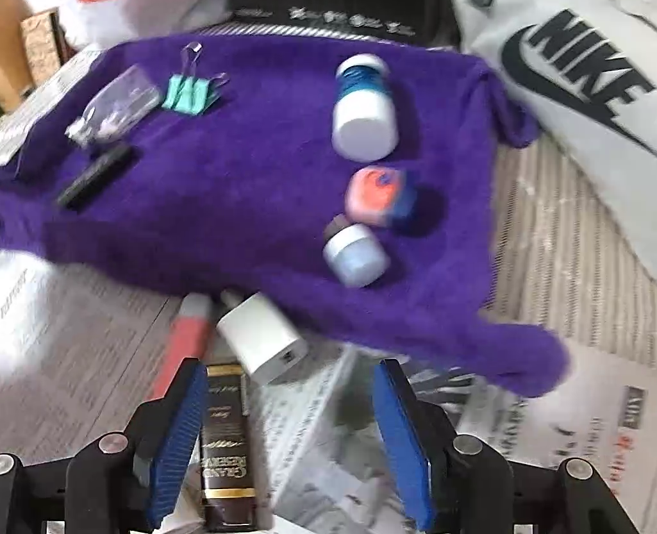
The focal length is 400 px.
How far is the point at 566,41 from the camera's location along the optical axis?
7.22 inches

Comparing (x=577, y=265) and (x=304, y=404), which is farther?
(x=577, y=265)

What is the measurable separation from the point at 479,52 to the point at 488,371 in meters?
0.247

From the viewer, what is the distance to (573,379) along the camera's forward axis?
158 millimetres

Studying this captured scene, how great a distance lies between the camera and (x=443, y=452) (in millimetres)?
77

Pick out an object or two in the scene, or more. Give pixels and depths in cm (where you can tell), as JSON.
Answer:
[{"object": "teal binder clip", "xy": [190, 93], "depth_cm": 26.8}, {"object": "pink tube", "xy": [186, 338], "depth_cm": 17.4}, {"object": "clear plastic packet", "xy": [119, 104]}, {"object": "purple towel", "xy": [231, 191], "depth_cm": 22.8}, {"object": "white charger", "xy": [261, 334], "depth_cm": 15.8}, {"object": "pink round case", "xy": [377, 195], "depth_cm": 19.7}]

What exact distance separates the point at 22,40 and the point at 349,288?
0.948 meters

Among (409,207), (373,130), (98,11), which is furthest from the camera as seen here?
(98,11)

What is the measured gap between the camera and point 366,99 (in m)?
0.214

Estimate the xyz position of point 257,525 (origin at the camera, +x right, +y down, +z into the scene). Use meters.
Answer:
(-0.027, 0.109, 0.138)

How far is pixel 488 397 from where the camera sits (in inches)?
6.37

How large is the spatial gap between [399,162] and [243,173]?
9.6 cm

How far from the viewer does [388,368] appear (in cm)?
11.2

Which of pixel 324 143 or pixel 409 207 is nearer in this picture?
pixel 409 207

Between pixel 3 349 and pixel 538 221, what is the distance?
0.340m

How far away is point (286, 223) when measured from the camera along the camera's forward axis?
0.213 m

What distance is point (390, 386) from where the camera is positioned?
0.340 ft

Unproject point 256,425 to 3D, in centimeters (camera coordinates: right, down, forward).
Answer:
(-3.1, 7.0, 16.3)
